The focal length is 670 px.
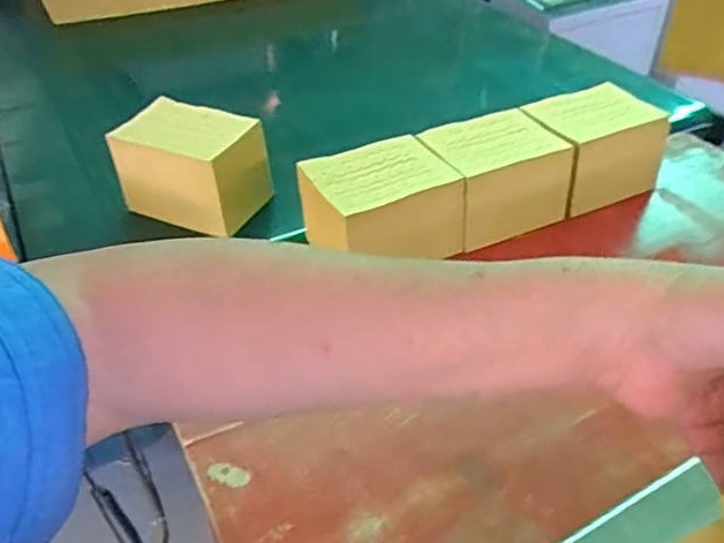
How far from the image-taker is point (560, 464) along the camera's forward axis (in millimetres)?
594

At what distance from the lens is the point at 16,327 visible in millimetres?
246

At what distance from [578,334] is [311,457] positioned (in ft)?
1.286

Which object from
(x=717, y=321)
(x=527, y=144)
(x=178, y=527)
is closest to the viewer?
(x=717, y=321)

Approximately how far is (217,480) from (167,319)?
13.66 inches

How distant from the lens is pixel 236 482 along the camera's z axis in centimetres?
57.8

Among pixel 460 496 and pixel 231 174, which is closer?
pixel 460 496

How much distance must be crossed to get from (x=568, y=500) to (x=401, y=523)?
0.468 ft

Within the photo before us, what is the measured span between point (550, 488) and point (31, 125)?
946 millimetres

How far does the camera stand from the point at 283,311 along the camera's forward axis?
27.9cm

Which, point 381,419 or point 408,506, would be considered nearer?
point 408,506

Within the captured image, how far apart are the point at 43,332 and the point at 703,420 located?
290 millimetres

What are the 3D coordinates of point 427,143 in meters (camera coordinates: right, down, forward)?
(0.081, -0.158, 0.825)

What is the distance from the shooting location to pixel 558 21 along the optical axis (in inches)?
77.12

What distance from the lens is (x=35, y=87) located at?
1.118 metres

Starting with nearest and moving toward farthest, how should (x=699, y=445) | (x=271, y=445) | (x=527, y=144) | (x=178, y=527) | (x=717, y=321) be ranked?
(x=717, y=321) → (x=699, y=445) → (x=271, y=445) → (x=527, y=144) → (x=178, y=527)

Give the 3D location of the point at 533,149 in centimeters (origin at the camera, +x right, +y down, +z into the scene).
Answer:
(21.2, -15.1, 82.8)

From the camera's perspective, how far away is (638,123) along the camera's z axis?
2.860 feet

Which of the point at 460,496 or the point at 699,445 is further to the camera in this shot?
the point at 460,496

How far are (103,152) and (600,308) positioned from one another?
780 millimetres

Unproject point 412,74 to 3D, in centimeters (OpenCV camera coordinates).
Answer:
(11.3, -44.4, 149.9)

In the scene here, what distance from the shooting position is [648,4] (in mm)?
2053

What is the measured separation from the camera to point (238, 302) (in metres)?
0.280
